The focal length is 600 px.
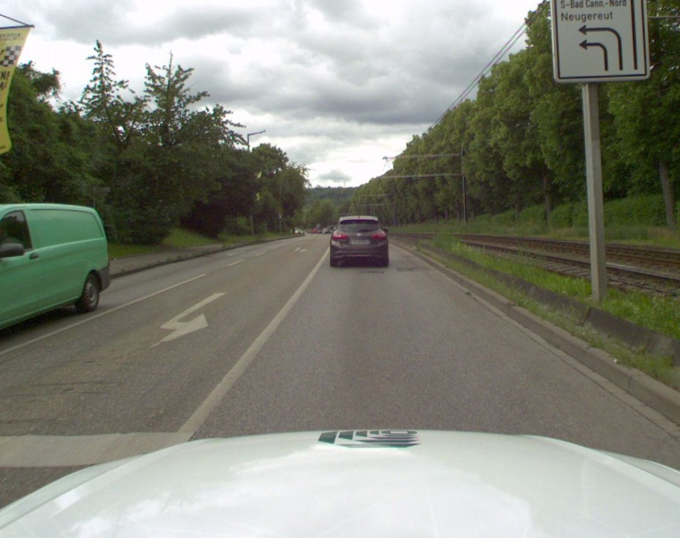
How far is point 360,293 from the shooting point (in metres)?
11.5

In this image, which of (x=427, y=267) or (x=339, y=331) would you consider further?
(x=427, y=267)

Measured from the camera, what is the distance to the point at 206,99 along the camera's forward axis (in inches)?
1248

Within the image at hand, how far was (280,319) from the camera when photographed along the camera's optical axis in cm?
870

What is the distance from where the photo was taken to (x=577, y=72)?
763 cm

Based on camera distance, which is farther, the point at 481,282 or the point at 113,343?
the point at 481,282

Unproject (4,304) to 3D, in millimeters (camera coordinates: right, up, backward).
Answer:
(-4260, -420, -7884)

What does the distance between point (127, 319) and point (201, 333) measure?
2171 mm

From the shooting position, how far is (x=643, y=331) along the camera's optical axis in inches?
234

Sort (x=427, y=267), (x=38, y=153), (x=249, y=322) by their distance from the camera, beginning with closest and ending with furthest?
(x=249, y=322), (x=427, y=267), (x=38, y=153)

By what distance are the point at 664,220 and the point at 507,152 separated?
17243 millimetres

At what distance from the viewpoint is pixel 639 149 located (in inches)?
971

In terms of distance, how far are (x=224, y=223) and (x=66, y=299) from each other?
131 ft

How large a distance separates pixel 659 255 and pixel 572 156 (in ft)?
51.8

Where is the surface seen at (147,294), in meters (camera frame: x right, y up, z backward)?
(-4.05, -0.48, -12.95)

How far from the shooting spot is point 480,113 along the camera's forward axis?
53.8 m

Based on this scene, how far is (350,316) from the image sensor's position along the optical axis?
8.93m

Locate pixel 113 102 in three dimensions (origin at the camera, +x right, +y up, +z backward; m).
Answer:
(-11.97, 8.72, -31.39)

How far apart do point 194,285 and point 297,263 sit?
6266 mm

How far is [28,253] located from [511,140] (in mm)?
37040

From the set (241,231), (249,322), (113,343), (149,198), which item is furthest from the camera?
(241,231)

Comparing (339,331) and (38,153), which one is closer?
(339,331)

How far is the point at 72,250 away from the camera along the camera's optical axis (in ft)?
32.1
